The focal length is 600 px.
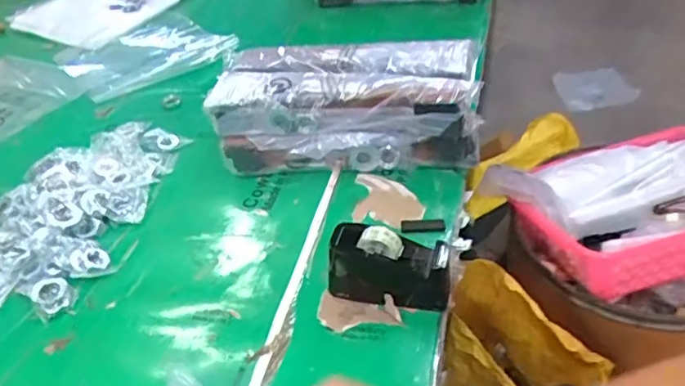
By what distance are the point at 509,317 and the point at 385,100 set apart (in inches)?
13.91

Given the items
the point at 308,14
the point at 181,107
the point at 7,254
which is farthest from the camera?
the point at 308,14

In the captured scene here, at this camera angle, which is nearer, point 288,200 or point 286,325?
point 286,325

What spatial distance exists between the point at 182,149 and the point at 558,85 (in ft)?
4.42

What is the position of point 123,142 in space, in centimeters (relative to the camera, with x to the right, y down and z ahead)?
(-28.5, -6.5, 78.5)

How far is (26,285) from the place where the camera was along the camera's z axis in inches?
24.76

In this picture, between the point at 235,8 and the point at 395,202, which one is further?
the point at 235,8

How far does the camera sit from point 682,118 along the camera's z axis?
182.4 cm

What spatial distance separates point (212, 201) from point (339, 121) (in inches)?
7.04

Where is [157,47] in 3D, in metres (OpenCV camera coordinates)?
(-0.313, -0.246, 1.019)

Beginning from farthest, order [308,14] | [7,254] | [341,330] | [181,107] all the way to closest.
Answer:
[308,14], [181,107], [7,254], [341,330]

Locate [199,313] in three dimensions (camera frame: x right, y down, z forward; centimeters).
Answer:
(-13.9, 11.7, 58.8)

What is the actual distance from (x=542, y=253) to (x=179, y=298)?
0.53m

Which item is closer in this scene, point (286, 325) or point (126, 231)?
point (286, 325)

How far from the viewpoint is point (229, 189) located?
73.3 cm

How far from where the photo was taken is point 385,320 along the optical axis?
56.3 centimetres

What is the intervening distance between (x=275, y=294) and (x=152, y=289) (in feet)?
0.43

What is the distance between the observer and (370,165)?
2.383 feet

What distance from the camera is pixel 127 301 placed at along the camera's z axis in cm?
61.3

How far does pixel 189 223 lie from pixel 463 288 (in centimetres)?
38.3

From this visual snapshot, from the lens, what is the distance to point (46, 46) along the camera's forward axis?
109.0 cm

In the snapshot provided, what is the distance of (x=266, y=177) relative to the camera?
0.73m

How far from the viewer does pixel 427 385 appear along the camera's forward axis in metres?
0.52
